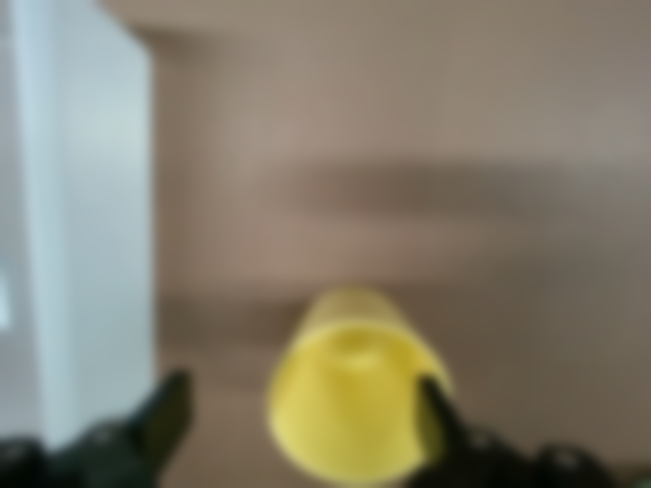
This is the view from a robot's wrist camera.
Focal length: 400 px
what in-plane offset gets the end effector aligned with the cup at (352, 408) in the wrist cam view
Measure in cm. right 2.3 cm and down 3.0 cm
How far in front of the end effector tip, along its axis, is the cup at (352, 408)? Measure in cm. 4.9 cm
